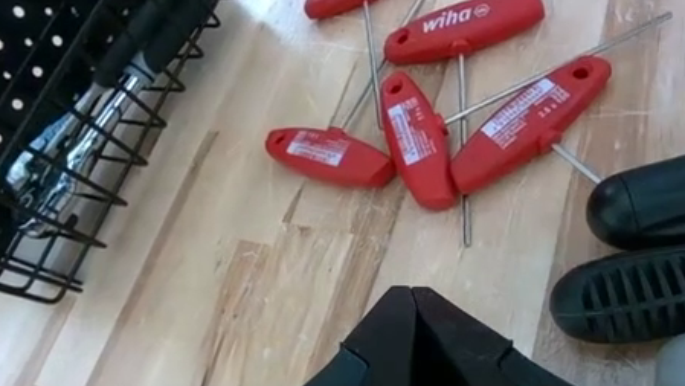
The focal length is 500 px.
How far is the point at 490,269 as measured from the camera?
0.620ft

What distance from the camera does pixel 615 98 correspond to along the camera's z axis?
0.197 metres

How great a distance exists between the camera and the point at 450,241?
0.663ft

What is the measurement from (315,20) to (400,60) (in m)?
0.089

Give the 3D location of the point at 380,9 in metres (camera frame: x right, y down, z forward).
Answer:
(0.023, -0.106, 0.293)

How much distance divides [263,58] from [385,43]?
0.327 feet

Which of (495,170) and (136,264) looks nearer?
(495,170)

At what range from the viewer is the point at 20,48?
32.1 cm

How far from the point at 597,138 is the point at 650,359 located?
0.087 m

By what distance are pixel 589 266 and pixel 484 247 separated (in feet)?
0.151

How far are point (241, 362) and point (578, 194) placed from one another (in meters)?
0.161

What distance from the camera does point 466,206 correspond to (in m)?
0.206

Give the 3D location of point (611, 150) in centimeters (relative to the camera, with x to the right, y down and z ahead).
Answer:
(10.4, -1.6, 18.8)

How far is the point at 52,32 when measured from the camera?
335mm

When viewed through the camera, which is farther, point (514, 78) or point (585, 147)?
point (514, 78)

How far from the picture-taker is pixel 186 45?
347mm

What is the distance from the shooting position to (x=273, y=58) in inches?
12.59

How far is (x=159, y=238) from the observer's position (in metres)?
0.291

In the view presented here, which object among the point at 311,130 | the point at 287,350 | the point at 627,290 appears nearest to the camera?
the point at 627,290

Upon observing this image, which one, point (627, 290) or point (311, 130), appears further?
point (311, 130)

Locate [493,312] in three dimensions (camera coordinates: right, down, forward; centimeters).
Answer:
(5.7, 4.5, 18.1)

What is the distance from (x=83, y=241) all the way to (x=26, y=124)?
7.3 cm

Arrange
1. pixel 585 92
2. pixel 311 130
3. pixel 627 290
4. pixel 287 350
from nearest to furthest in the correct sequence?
1. pixel 627 290
2. pixel 585 92
3. pixel 287 350
4. pixel 311 130
